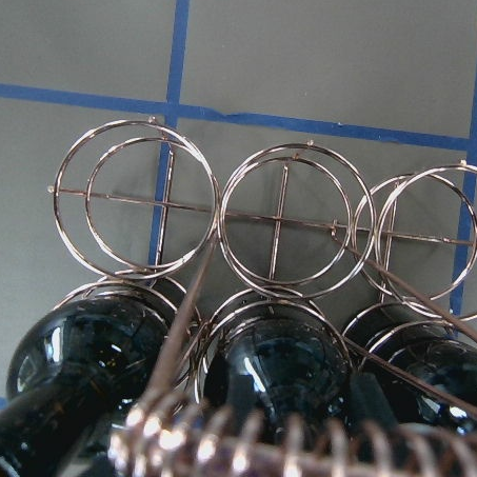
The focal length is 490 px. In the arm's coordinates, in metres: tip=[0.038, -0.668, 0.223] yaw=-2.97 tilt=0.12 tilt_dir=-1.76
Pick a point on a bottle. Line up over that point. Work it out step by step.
Bottle: pixel (422, 350)
Spot straight below the gripper: (271, 305)
Error right in the image: about 0.077 m
Error up in the image: about -0.009 m
Image right, in the arm's axes = (cos(yaw), sin(yaw)) = (cos(-2.97), sin(-2.97)) = (-0.985, -0.171)
Image up, in the arm's axes = (-sin(yaw), cos(yaw)) = (0.171, -0.985)
Move = error right * image right + error up * image up = 0.077 * (-0.985, -0.171) + (-0.009) * (0.171, -0.985) = (-0.077, -0.004) m
New position = tip + move = (0.038, -0.668) + (-0.077, -0.004) = (-0.039, -0.672) m
Distance to move = sqrt((-0.077)^2 + (-0.004)^2) = 0.077 m
Lined up before the move (within 0.02 m)? 0.077 >= 0.02, so no
